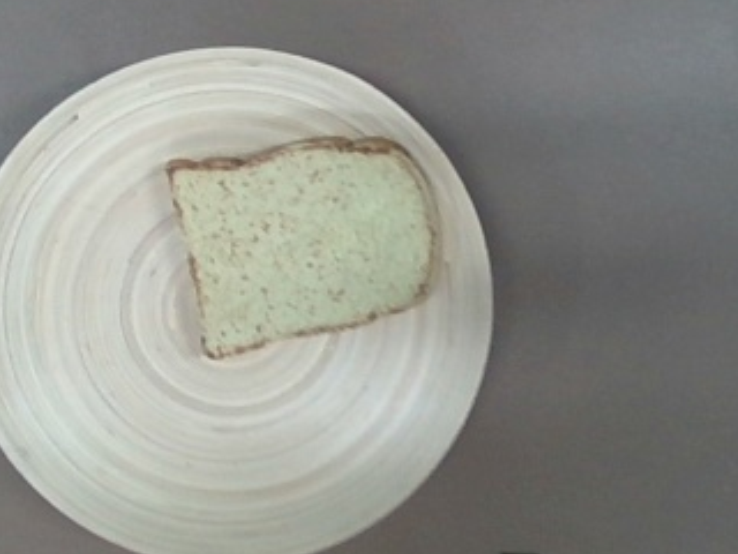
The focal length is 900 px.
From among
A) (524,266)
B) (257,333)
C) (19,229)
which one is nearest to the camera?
(19,229)

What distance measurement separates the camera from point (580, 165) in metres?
0.567

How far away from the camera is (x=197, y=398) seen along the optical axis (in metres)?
0.541

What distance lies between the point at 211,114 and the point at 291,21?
0.078 meters

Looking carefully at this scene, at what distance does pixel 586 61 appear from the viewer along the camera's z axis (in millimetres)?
556

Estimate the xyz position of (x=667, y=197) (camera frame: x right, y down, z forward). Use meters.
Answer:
(0.186, -0.050, 0.579)

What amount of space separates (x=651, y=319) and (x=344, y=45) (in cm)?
26.2

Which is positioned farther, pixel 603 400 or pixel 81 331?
pixel 603 400

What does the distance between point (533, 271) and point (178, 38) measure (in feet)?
0.856

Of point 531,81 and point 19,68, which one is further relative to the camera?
point 531,81

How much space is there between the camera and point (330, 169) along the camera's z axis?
1.643 ft

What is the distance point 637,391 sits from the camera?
0.597 meters

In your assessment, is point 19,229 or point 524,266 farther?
point 524,266

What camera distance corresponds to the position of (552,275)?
0.576m

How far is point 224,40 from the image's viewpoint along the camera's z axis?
20.47 inches

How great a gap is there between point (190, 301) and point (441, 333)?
0.152 metres

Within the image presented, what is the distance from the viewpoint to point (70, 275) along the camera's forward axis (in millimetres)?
508

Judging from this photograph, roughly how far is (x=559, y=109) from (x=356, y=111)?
136 millimetres

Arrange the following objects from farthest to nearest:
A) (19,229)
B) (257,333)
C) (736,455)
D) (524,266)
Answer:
(736,455) > (524,266) > (257,333) > (19,229)

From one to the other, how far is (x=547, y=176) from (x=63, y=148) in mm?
291

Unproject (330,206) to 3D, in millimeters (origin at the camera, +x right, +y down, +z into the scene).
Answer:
(-22, -40, 506)

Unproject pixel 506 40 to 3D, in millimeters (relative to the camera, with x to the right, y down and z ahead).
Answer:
(82, -143, 546)

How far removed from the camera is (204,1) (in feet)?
1.686
